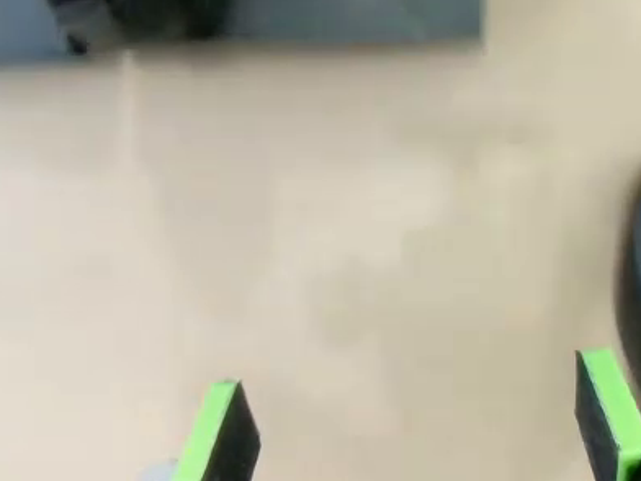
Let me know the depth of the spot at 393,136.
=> 34.1 cm.
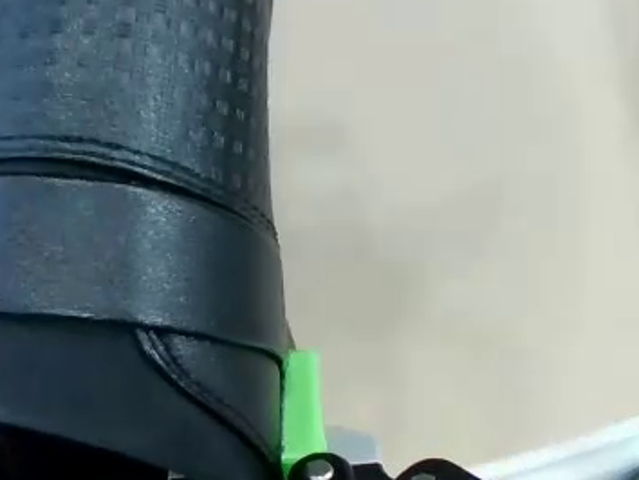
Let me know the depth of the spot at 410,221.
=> 37.4 cm.
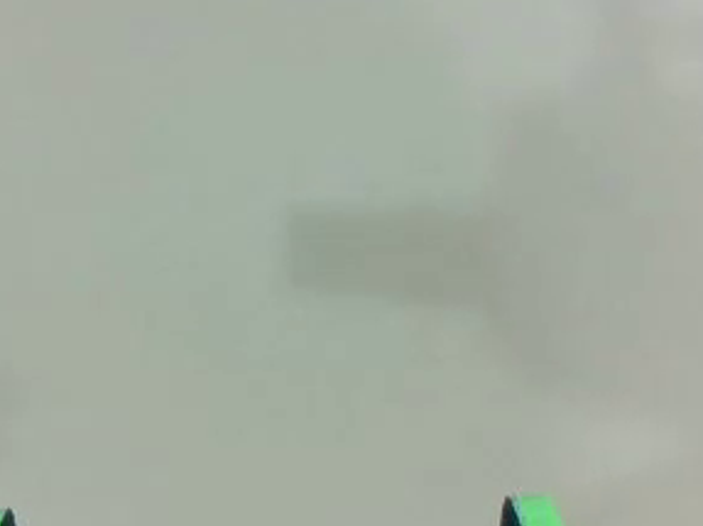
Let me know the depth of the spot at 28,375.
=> 35.0 cm.
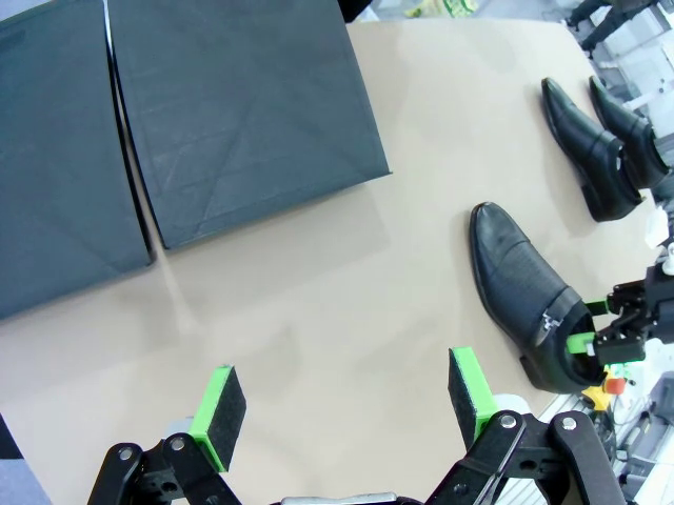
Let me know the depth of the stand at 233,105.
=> 29.0 cm.
